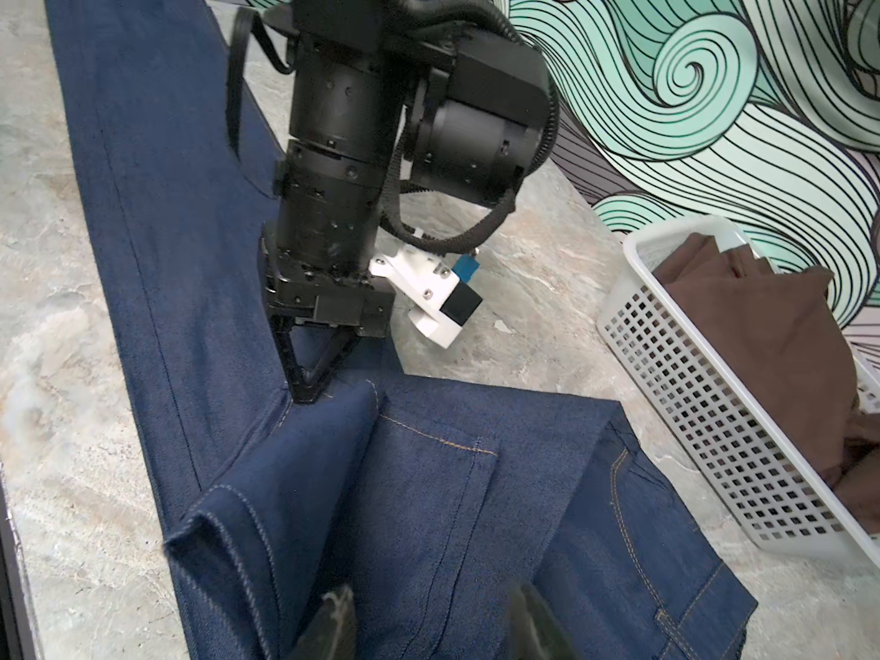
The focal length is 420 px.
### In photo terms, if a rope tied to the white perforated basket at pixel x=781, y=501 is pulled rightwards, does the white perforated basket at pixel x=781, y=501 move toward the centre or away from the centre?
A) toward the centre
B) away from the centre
B

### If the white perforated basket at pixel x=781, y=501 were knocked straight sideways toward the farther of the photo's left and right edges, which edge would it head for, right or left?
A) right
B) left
B

